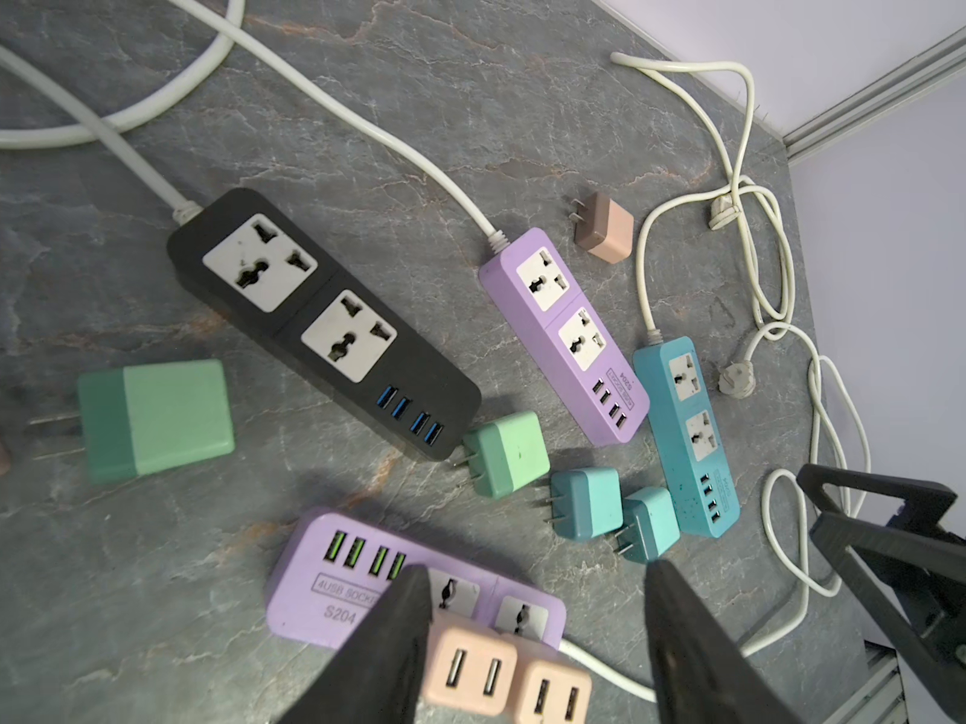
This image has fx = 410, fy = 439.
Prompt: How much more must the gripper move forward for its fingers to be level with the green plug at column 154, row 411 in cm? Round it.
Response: About 8 cm

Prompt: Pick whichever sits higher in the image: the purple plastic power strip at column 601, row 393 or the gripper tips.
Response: The purple plastic power strip at column 601, row 393

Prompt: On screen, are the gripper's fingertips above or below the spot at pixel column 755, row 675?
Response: Above

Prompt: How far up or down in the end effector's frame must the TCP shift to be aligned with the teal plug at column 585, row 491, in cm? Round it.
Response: 11 cm down

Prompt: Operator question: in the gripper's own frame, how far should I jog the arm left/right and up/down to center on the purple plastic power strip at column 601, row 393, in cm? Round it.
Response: 6 cm right, then 7 cm down

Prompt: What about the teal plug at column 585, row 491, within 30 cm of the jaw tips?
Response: Yep

